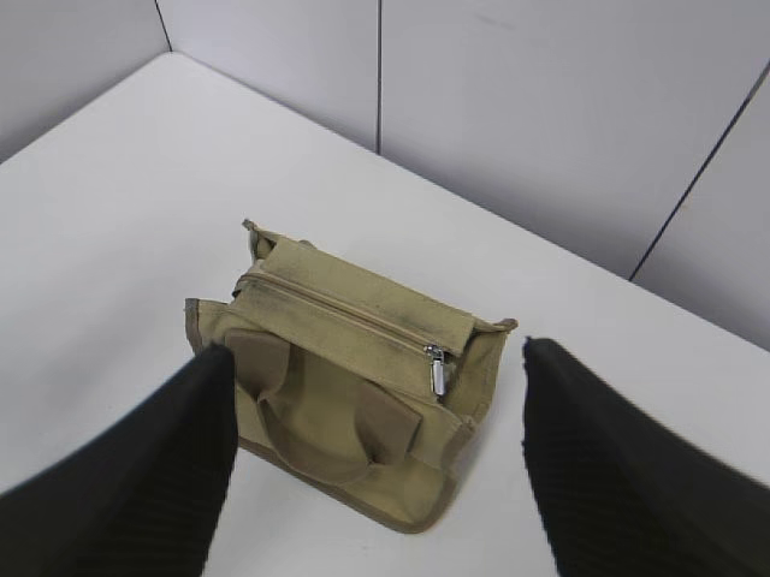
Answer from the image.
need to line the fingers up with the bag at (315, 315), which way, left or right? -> left
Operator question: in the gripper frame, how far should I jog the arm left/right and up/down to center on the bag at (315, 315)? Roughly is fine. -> 5 centimetres to the left, 15 centimetres down
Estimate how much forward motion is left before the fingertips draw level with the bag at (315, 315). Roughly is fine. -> 30 centimetres
